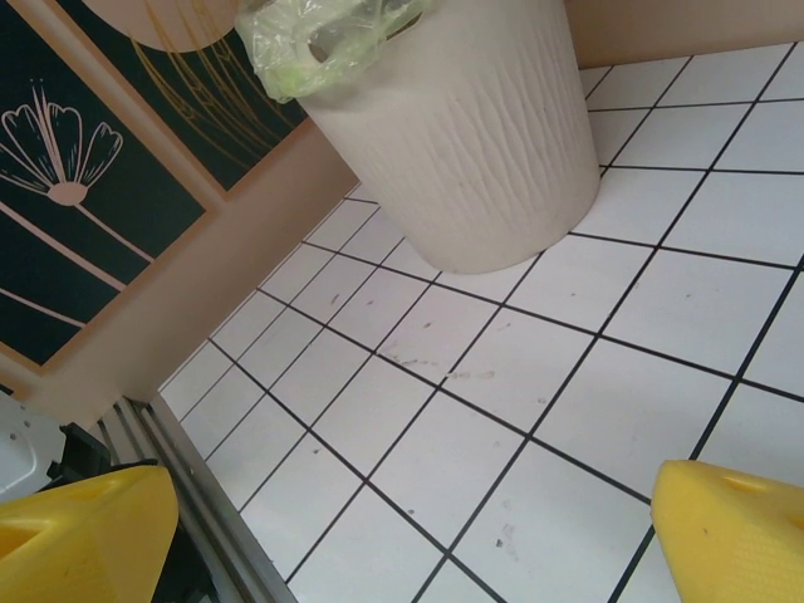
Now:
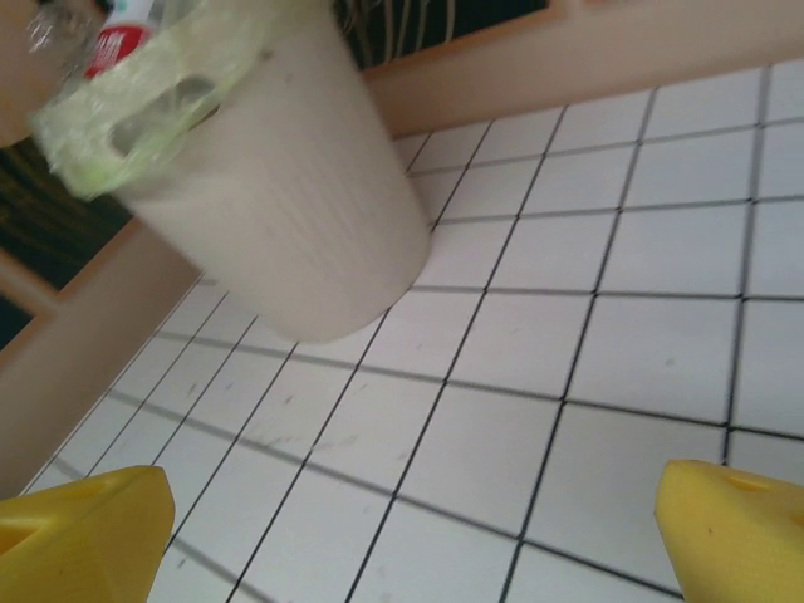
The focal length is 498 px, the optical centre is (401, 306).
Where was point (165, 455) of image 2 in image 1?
[307, 353]
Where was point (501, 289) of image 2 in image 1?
[677, 249]
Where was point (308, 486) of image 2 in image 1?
[441, 409]
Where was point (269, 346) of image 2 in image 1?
[412, 270]
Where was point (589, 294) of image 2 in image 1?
[789, 269]
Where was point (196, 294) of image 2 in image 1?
[344, 210]
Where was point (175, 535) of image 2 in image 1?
[310, 428]
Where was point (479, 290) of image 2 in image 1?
[649, 246]
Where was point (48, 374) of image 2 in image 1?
[211, 264]
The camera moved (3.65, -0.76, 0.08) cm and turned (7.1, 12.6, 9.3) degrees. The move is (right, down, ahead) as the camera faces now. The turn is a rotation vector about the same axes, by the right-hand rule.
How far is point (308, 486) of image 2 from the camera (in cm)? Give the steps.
Same point in image 1: (441, 409)
Lens distortion: small
Without the rotation = (441, 409) rotated by (-7.1, -12.6, -9.3) degrees = (353, 477)
Shift in x = 353 - 308 = 45 px
Pixels from centre = 353 - 401 = -48 px
Depth = (focal length × move right - pixels from centre × move ahead) / shift = (498 × 3.65 - (-48) × 0.08) / 45 = (1817.7 - (-3.84)) / 45 = 1821.54 / 45 = 40.5 cm
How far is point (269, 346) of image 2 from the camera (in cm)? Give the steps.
Same point in image 1: (412, 270)
Lens distortion: small
Without the rotation = (412, 270) rotated by (-7.1, -12.6, -9.3) degrees = (301, 339)
Shift in x = 301 - 269 = 32 px
Pixels from centre = 301 - 401 = -100 px
Depth = (focal length × move right - pixels from centre × move ahead) / shift = (498 × 3.65 - (-100) × 0.08) / 32 = (1817.7 - (-8)) / 32 = 1825.7 / 32 = 57.1 cm
